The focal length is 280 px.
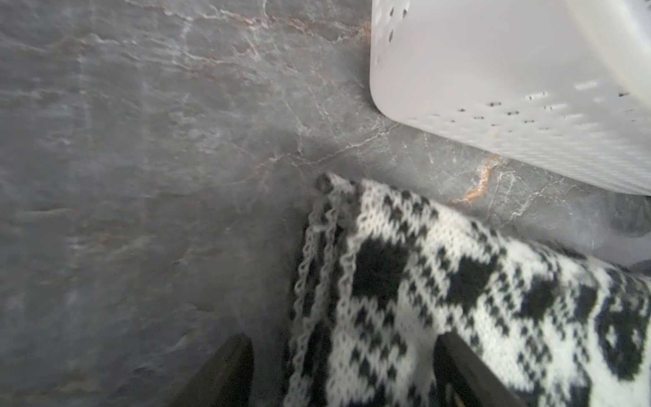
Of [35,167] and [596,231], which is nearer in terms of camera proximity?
[35,167]

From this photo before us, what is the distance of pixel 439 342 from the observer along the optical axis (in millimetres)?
83

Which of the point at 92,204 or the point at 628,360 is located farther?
the point at 628,360

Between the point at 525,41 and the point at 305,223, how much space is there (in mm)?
95

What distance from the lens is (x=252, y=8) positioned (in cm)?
12.5

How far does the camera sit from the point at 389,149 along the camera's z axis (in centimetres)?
14.9

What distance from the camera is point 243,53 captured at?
121 millimetres

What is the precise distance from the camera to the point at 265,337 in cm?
11.5

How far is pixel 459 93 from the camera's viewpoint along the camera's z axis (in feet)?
0.32

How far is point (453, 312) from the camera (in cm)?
9.9

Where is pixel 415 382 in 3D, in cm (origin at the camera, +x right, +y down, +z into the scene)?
(2.9, 5.3, 9.2)

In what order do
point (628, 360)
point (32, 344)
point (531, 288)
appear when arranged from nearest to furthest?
point (32, 344), point (531, 288), point (628, 360)

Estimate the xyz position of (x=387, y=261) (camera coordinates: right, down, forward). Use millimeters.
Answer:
(20, 17, 91)

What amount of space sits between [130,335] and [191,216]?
40 mm

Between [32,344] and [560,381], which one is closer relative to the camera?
[32,344]

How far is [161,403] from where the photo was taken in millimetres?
99

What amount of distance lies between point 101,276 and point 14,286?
20mm

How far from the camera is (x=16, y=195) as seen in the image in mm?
88

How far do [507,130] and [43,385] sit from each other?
7.20 inches

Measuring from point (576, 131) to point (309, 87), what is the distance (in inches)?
4.37

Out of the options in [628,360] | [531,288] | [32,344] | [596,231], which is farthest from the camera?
[596,231]

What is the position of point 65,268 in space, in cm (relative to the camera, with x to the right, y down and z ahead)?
(-8.0, 1.8, 9.2)

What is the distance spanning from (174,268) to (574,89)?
0.13m
